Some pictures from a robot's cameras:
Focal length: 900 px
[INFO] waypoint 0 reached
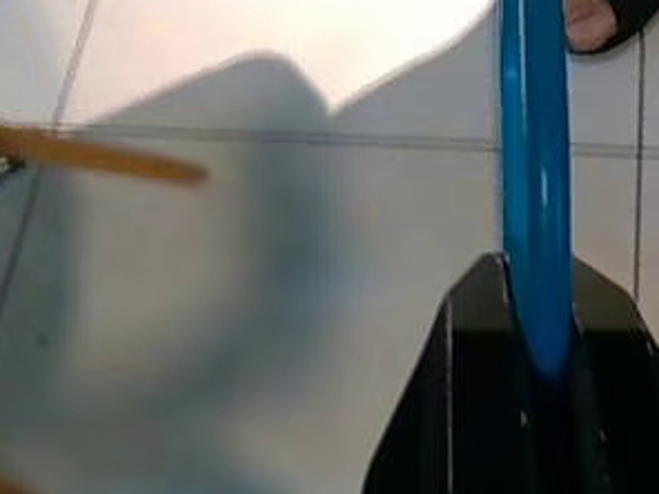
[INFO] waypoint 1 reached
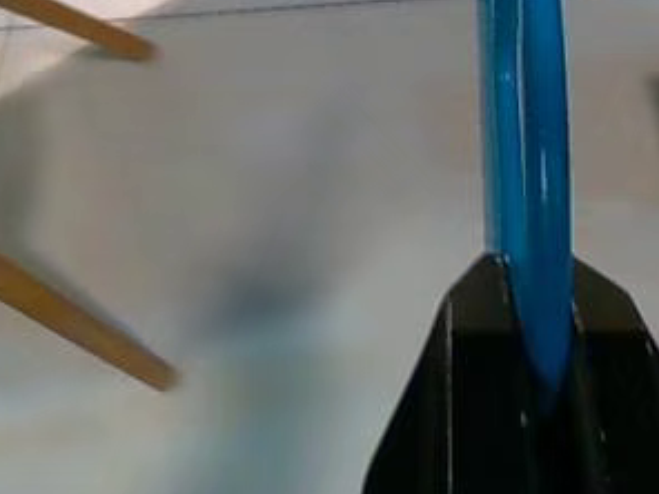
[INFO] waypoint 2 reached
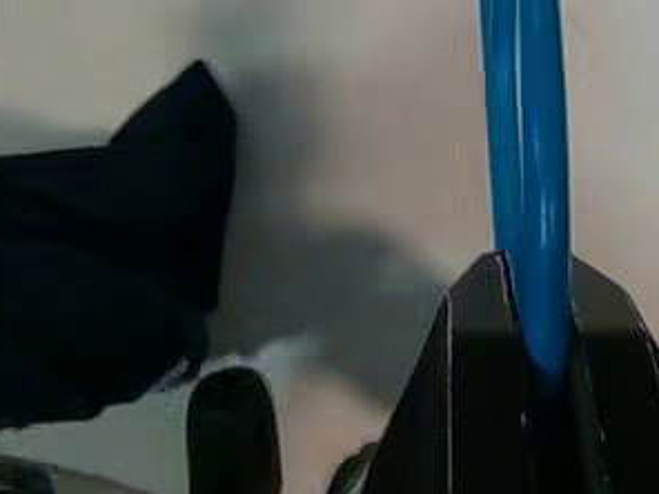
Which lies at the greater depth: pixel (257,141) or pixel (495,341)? pixel (257,141)
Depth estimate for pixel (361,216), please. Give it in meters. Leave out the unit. 0.713
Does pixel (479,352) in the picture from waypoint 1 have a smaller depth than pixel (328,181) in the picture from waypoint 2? yes
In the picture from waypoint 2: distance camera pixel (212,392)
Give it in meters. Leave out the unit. 0.707
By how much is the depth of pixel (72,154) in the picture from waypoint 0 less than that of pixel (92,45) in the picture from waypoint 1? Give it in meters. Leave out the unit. 0.174
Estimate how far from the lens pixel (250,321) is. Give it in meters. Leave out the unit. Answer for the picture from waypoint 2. 0.746
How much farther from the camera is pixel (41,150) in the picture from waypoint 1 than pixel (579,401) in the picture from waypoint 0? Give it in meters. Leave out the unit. 0.842
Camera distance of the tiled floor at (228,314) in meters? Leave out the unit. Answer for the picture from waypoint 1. 0.809
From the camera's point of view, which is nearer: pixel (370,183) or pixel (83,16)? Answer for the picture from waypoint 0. pixel (370,183)
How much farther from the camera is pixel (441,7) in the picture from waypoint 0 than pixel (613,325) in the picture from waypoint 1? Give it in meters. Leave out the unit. 0.770
